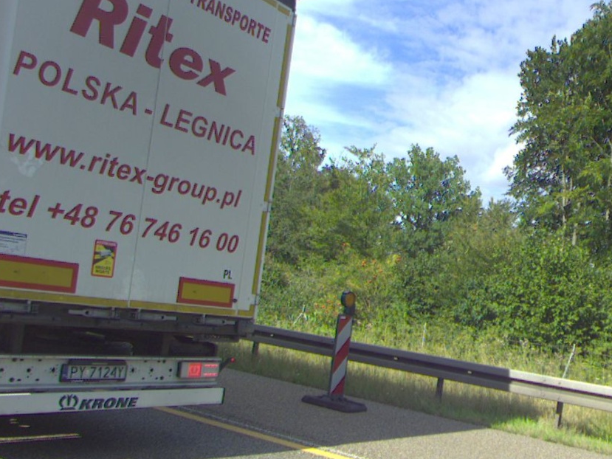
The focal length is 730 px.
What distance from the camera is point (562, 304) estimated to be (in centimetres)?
1699

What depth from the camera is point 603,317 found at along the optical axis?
1750cm

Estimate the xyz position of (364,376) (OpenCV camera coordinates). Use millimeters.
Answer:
(912, 2218, 11399)

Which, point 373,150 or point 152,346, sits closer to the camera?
point 152,346

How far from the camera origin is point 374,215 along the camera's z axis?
4780 cm

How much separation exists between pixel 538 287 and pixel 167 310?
13956 millimetres

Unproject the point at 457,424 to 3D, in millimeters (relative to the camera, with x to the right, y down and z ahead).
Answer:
(1909, 2398, 9017)

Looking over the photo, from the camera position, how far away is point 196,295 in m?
5.98

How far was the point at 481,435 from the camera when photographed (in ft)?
27.5

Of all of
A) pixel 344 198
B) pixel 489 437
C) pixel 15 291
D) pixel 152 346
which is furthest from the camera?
pixel 344 198

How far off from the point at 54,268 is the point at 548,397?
6.48 metres

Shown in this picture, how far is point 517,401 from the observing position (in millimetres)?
10413

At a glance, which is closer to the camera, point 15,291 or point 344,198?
point 15,291

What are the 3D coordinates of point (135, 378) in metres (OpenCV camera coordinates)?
(-1.28, 1.12, 5.96)

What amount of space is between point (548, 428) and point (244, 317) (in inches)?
198

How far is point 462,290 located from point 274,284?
1541 cm

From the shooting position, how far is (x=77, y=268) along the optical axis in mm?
5285

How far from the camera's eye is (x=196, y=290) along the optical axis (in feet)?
19.6

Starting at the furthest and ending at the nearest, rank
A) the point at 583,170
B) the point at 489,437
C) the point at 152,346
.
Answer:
the point at 583,170 → the point at 489,437 → the point at 152,346

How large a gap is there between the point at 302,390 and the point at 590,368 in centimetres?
746

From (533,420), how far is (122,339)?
20.2ft

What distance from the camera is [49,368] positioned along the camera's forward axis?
538 centimetres

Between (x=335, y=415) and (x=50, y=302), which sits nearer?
(x=50, y=302)
